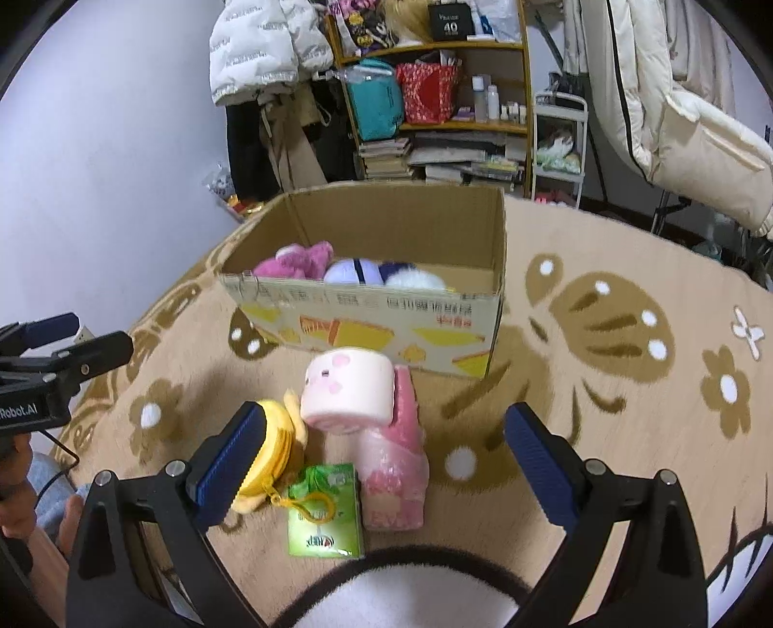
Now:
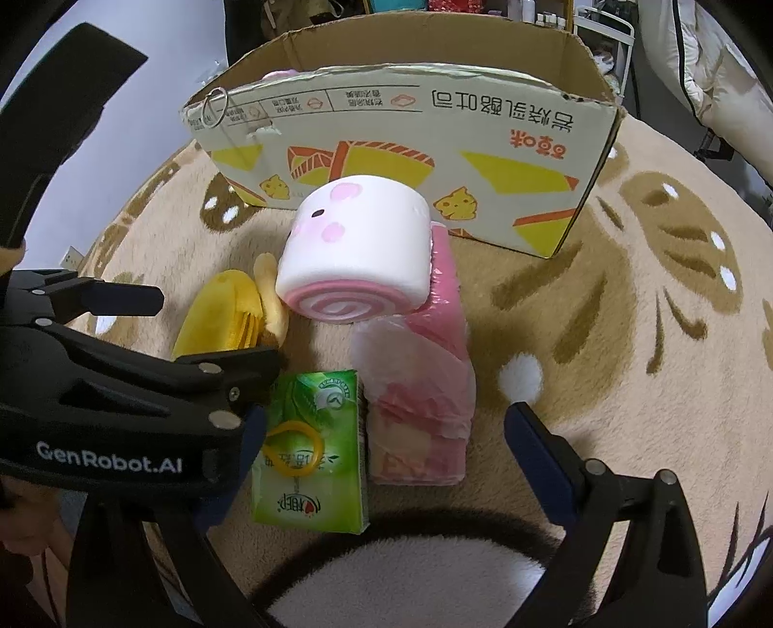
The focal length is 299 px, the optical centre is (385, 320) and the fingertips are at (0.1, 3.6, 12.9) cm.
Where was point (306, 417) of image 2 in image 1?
[323, 490]
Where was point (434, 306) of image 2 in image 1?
[399, 423]
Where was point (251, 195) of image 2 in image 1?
[271, 336]
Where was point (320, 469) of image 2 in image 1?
[333, 520]
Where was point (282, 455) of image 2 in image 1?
[309, 513]
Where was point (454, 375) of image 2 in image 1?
[412, 464]
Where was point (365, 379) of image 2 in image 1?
[358, 469]
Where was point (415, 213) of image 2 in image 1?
[383, 372]
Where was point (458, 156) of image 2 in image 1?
[407, 329]
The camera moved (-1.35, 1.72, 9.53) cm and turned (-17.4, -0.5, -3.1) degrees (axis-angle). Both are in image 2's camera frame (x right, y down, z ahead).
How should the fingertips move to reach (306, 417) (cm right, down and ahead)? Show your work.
Match in image 1: (323, 490)
Lens distortion: too large to triangulate
Estimated depth ≈ 12.5 cm
Right of the camera ≈ -3.5 cm
Down from the camera ≈ 4.3 cm
From the fingertips = (right, down, depth) - fingertips = (-3.5, 4.3, 12.5) - (0.1, 3.6, 12.9) = (-3.6, 0.7, -0.4) cm
Would the fingertips close on that exact spot? maybe
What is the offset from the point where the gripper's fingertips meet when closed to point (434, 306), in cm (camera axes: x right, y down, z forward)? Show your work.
Match in image 1: (399, 423)
Lens distortion: small
With the camera's turn undone = (399, 423) rotated by (17.4, 0.5, 3.1) degrees = (398, 329)
Disparity in x = 398 - 434 = -36 px
Pixels from centre = 398 - 385 = 13 px
Depth = (focal length · move right - pixels from centre · move ahead) / disparity = (299 · (-1.35) - 13 · 9.53) / (-36) = (-403.65 - 123.89) / (-36) = -527.54 / (-36) = 14.7 cm
Right of the camera = (x - centre x) · depth / focal length = (434 - 385) · 14.7 / 299 = 2.4 cm
Down from the camera = (y - centre y) · depth / focal length = (306 - 320) · 14.7 / 299 = -0.7 cm
From the fingertips = (right, down, depth) - fingertips = (2.4, -0.7, 14.7) - (0.1, 3.6, 12.9) = (2.3, -4.3, 1.8) cm
Would the fingertips close on that exact spot? no
